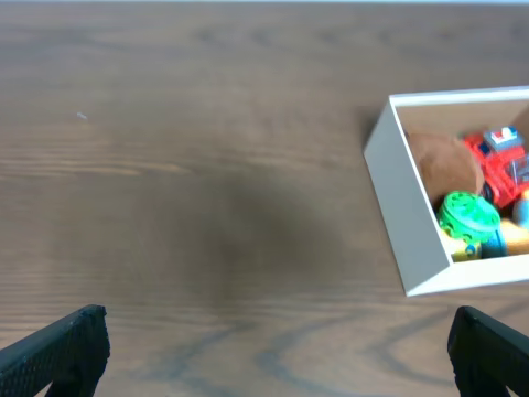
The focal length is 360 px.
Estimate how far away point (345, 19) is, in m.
0.595
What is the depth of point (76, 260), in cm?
37.7
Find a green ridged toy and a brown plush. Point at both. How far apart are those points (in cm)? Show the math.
Green ridged toy: at (467, 216), depth ≈ 32.8 cm
Brown plush: at (445, 161), depth ≈ 36.0 cm
Gap in the image plane ≈ 5.4 cm
Depth gap = 36.0 − 32.8 = 3.2 cm
Straight-line distance = √(gap in the image plane² + depth gap²) = √(5.4² + 3.2²) = 6.3 cm
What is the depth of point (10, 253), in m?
0.376
